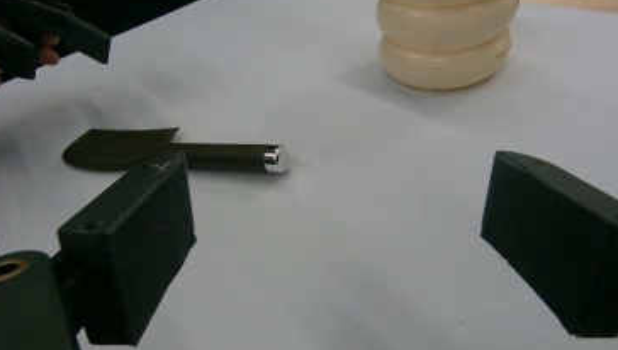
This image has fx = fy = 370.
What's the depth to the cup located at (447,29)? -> 10.0 inches
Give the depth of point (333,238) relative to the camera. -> 8.0 inches
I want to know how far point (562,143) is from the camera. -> 8.8 inches
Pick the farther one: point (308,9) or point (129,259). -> point (308,9)
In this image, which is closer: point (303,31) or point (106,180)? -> point (106,180)
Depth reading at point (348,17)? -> 17.0 inches
